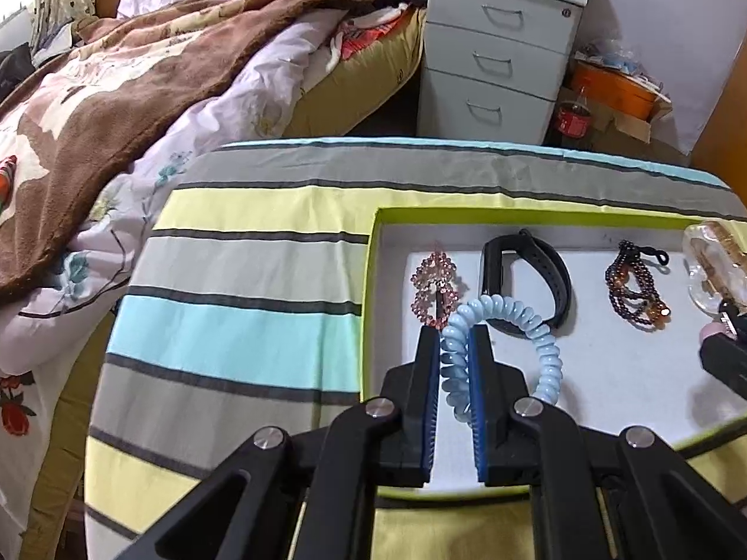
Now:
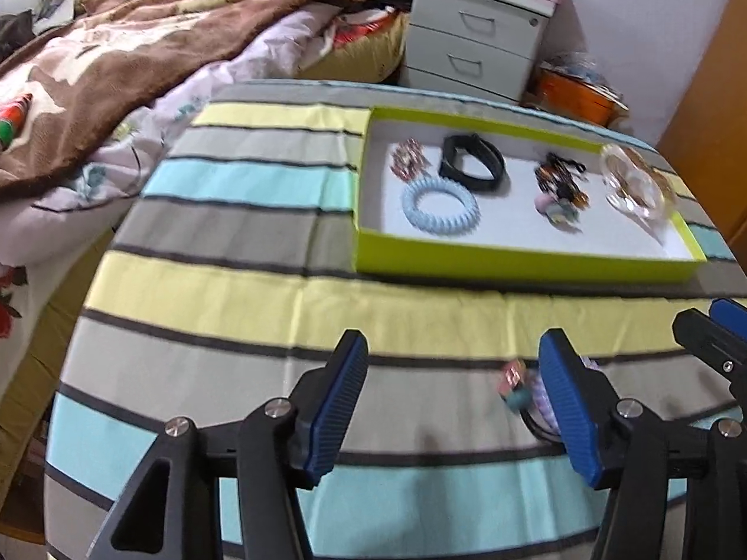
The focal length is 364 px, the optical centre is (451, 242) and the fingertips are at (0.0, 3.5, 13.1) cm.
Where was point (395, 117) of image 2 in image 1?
[415, 219]
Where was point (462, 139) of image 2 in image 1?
[509, 240]
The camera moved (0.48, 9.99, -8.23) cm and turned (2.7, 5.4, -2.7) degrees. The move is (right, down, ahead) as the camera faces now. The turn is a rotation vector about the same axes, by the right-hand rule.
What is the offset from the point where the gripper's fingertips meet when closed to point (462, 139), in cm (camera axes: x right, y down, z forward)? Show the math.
Match in image 1: (509, 240)
Lens distortion: small
Without the rotation = (509, 240) rotated by (-2.7, -5.4, 2.7) degrees = (474, 259)
Parallax in y = 259 - 139 = 120 px
Pixels from centre = 259 - 242 = 17 px
Depth = (focal length × move down - pixels from centre × move ahead) / parallax = (364 × 9.99 - 17 × (-8.23)) / 120 = (3636.36 - (-139.91)) / 120 = 3776.27 / 120 = 31.5 cm
Right of the camera ≈ 1.0 cm
Down from the camera ≈ -9.2 cm
From the fingertips = (right, down, depth) - fingertips = (1.0, -9.2, 31.5) - (0.0, 3.5, 13.1) = (1.0, -12.7, 18.4) cm
Between the fingers? no
